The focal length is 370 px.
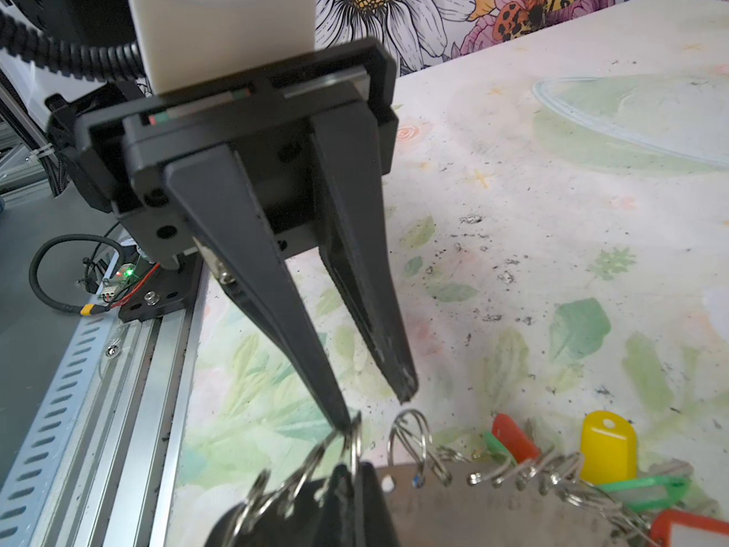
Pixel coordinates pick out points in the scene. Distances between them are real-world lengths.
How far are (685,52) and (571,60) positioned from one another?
11.5cm

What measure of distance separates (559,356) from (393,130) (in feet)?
0.54

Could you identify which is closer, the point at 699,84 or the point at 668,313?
the point at 668,313

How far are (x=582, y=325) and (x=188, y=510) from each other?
0.26 meters

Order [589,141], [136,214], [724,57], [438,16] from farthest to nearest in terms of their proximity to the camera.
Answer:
[438,16], [724,57], [589,141], [136,214]

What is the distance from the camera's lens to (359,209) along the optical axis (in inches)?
4.30

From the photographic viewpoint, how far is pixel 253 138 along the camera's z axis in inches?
4.29

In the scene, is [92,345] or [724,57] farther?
[724,57]

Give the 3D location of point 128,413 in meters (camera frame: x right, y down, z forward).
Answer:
(-0.173, 0.096, 0.269)

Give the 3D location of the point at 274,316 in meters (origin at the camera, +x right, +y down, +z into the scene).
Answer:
(-0.024, 0.011, 0.099)

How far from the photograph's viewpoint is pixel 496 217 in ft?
1.05

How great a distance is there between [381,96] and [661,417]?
7.87 inches

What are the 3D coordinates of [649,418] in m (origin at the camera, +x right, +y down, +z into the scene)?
(0.143, 0.068, 0.193)

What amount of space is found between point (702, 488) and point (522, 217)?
7.69 inches

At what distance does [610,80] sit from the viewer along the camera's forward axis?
1.434 ft

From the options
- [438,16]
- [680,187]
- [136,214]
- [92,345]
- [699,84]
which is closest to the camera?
[136,214]

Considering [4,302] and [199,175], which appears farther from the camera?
[4,302]

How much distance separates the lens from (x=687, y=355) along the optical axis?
210 millimetres

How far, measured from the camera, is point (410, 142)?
0.44 meters

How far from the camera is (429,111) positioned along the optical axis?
48.3cm

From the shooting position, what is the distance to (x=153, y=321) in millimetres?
329

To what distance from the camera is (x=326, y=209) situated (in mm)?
123

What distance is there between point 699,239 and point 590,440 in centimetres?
17.7
